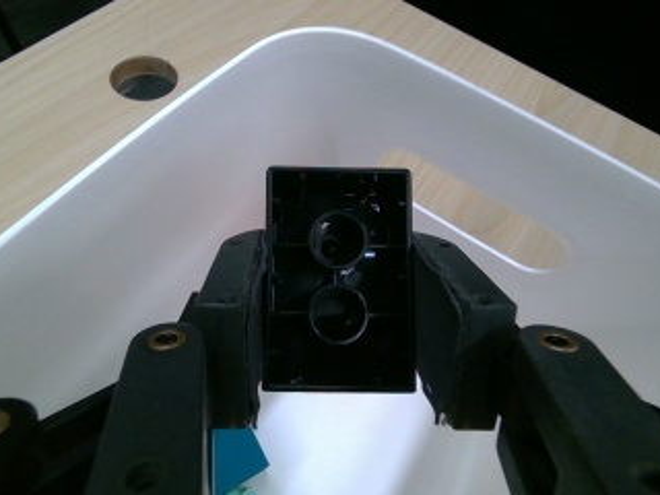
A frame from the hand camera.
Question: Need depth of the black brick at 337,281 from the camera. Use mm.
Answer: 90

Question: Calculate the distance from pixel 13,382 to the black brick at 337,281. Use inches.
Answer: 4.1

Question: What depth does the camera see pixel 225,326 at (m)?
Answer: 0.064

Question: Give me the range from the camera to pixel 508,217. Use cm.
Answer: 32.8

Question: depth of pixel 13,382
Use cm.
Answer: 12.3

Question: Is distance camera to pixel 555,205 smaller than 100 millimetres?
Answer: no

